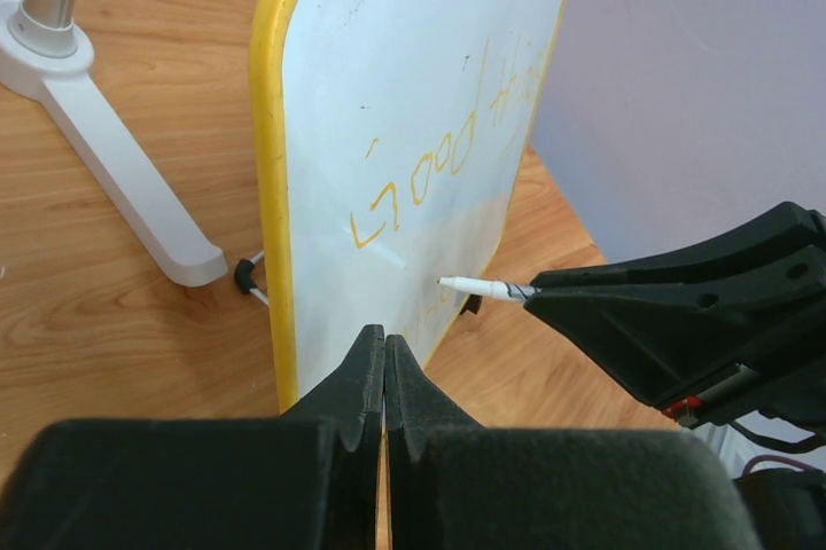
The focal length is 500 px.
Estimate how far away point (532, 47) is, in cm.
32.2
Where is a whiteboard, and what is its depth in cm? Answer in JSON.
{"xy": [408, 83], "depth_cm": 17.1}
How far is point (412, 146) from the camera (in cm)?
19.4
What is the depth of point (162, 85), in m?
0.379
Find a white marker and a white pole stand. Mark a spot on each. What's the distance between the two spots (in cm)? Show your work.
White marker: at (493, 289), depth ≈ 26.3 cm
White pole stand: at (38, 54), depth ≈ 29.8 cm
Difference across the image ≈ 30.5 cm
Depth difference = 29.8 − 26.3 = 3.5 cm
Total distance = √(difference across the image² + depth difference²) = √(30.5² + 3.5²) = 30.7 cm
